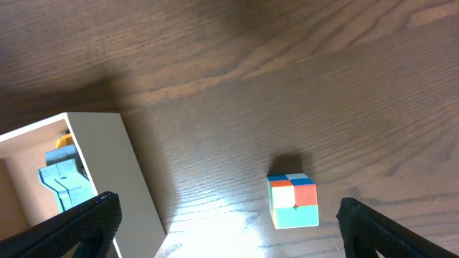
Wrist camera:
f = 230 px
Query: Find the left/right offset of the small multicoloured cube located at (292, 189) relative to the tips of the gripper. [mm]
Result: Right by 72 mm
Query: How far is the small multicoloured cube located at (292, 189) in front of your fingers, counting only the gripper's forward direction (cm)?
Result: 13.9 cm
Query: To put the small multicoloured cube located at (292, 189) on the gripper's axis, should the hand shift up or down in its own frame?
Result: Down
